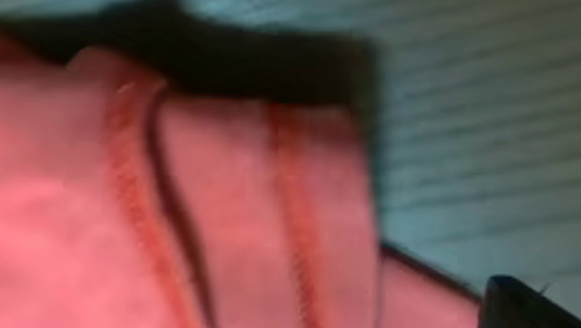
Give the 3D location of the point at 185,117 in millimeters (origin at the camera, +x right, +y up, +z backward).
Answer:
(-23, 10, -153)

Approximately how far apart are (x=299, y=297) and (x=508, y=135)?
0.059m

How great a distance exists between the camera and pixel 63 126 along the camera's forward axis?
0.156 meters

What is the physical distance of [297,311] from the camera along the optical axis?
0.178 meters

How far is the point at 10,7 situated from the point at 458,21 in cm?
9.4

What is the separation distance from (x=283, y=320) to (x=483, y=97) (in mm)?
69

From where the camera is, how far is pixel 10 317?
0.190 metres

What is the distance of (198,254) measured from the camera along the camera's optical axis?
6.66 inches

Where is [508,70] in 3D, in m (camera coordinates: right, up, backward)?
(0.044, 0.019, -0.155)

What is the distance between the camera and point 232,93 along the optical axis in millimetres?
158

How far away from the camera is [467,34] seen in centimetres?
15.1

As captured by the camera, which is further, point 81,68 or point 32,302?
point 32,302

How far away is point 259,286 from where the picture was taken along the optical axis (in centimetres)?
17.4

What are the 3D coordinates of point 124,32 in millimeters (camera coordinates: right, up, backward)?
(-36, 28, -151)

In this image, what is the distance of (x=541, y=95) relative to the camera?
15.7 cm

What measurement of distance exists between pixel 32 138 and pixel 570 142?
0.117 meters

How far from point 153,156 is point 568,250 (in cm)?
9.6

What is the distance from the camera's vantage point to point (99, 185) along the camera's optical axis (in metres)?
0.163

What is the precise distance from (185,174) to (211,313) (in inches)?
1.50

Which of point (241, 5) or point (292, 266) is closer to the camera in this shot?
point (241, 5)

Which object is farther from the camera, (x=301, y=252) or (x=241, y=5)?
(x=301, y=252)
